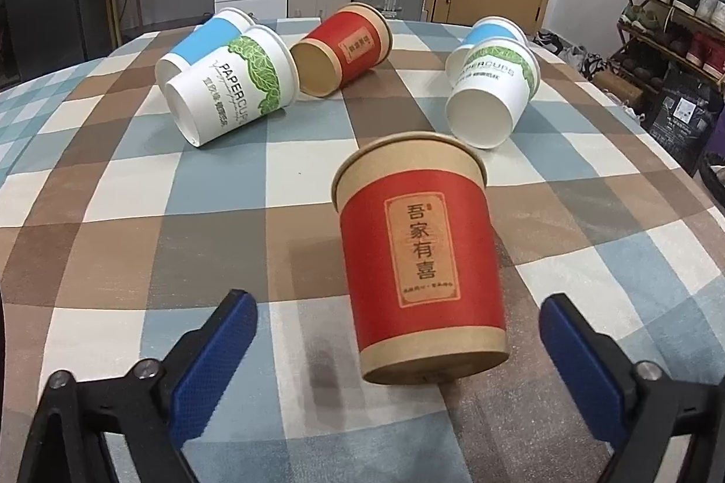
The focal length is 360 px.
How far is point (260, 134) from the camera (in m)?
0.254
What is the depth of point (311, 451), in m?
0.110
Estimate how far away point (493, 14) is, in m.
2.395
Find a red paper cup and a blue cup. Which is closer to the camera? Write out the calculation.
Red paper cup: at (411, 203), depth ≈ 12.6 cm
Blue cup: at (230, 22), depth ≈ 26.5 cm
Comparison: 12.6 < 26.5
Closer to the camera: red paper cup
